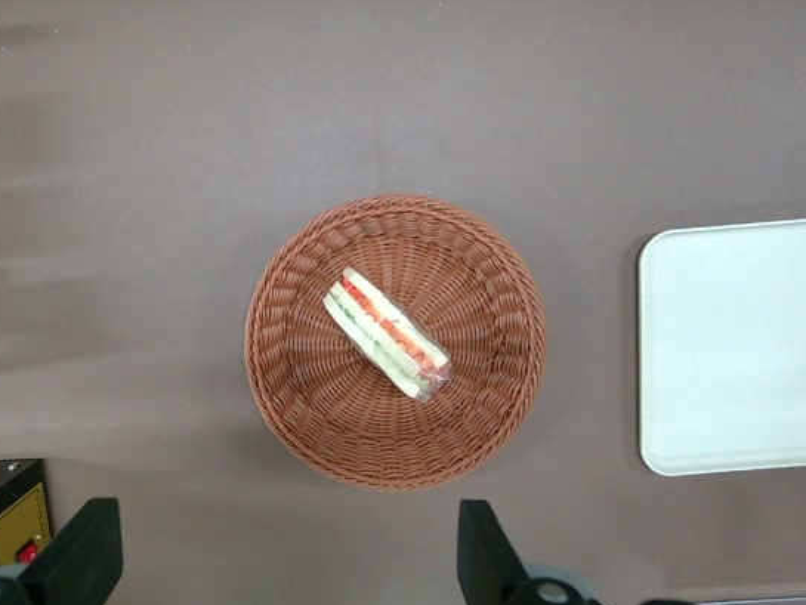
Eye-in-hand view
The basket has a width of 29 centimeters.
The sandwich has a width of 5 centimeters.
Of the sandwich and the basket, the one farther from the camera is the basket.
